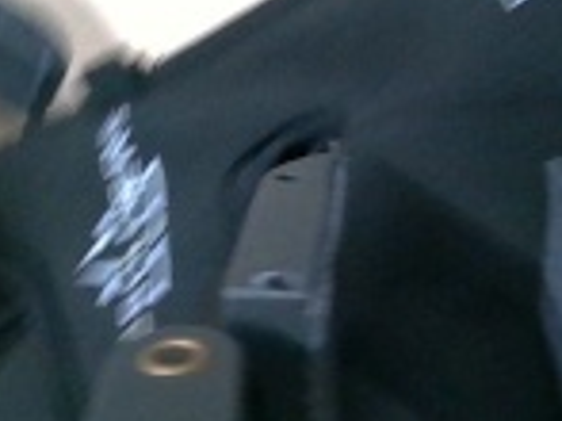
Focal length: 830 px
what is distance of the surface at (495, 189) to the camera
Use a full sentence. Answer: In this image, the depth of the surface at (495, 189) is roughly 11.5 centimeters.
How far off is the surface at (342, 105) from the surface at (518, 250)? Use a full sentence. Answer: The 3D distance between the surface at (518, 250) and the surface at (342, 105) comes to 5.3 centimeters.
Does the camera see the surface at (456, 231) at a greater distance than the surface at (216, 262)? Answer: No.
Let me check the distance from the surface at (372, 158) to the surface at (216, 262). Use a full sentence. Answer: From the surface at (372, 158) to the surface at (216, 262) it is 3.1 centimeters.
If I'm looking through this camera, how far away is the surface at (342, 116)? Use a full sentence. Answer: The surface at (342, 116) is at a depth of 14.7 centimeters.
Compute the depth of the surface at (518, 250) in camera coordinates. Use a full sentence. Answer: The estimated depth of the surface at (518, 250) from the camera is 10.7 centimeters.
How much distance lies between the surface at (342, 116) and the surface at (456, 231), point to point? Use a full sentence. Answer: The surface at (342, 116) and the surface at (456, 231) are 4.2 centimeters apart.
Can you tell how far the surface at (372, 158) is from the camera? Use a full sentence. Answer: The surface at (372, 158) is at a depth of 13.4 centimeters.
